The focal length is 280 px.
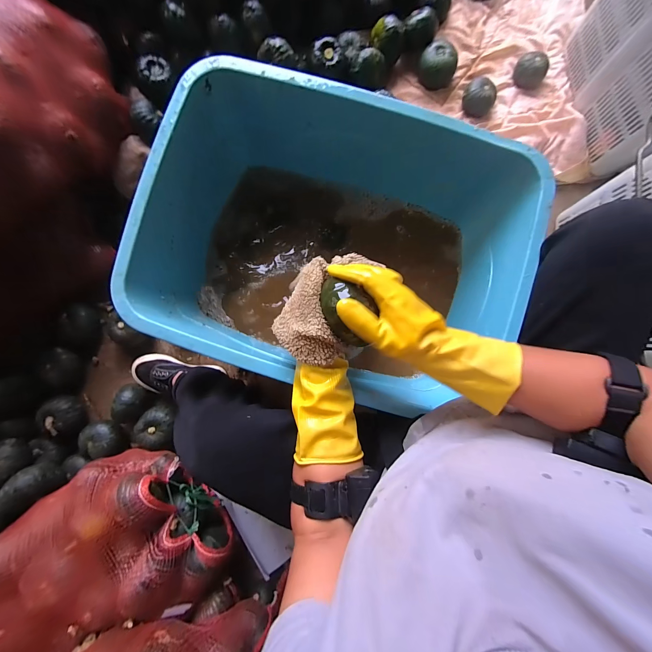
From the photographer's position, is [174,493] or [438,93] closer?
[174,493]

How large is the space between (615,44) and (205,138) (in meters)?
0.863

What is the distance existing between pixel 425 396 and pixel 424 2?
3.112ft

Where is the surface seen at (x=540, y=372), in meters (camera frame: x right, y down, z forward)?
(0.234, 0.051, 0.307)

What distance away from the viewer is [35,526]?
1.729 ft

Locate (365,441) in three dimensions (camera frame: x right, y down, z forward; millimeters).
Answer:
(58, 168, 408)

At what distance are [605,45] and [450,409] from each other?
87.3 cm

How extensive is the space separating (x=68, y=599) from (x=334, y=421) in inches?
24.11

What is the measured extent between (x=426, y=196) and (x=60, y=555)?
1.016 metres

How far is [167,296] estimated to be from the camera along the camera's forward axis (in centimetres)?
51.7

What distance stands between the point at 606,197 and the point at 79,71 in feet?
3.639

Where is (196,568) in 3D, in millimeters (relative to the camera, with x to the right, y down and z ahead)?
(-254, 476, 553)

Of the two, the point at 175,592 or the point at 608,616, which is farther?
the point at 175,592

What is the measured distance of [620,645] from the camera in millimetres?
129

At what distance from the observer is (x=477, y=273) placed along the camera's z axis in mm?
527

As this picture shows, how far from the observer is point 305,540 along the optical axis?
0.302 meters

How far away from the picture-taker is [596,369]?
273 millimetres

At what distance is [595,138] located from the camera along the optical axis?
2.176 feet

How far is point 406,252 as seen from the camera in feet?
2.012

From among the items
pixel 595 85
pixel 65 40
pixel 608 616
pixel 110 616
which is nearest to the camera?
pixel 608 616

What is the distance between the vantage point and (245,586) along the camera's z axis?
2.067 ft

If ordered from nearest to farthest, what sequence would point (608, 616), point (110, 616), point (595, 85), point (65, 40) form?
point (608, 616), point (110, 616), point (65, 40), point (595, 85)
